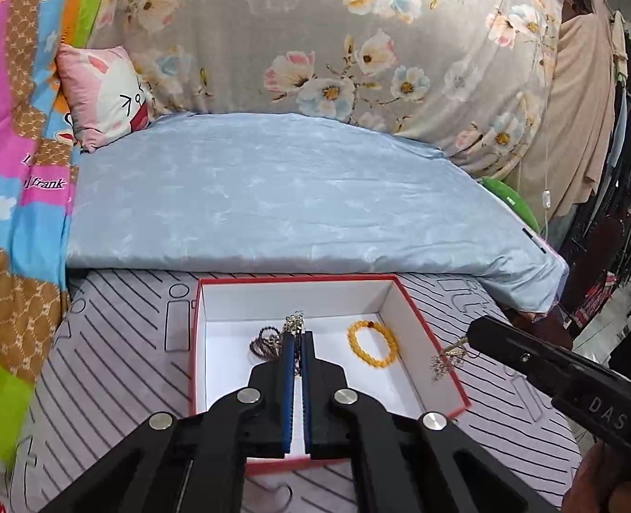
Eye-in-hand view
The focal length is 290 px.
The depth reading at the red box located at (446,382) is 23.9 centimeters.
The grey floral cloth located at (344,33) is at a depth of 78.7 centimeters.
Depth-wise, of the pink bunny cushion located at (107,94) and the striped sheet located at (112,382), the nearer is the striped sheet.
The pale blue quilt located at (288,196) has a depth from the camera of 52.2 centimeters.
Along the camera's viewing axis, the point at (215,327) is 30.3 centimeters out.
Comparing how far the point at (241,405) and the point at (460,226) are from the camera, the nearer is the point at (241,405).
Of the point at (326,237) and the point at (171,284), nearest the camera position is the point at (171,284).
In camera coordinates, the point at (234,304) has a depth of 30.2 centimeters.
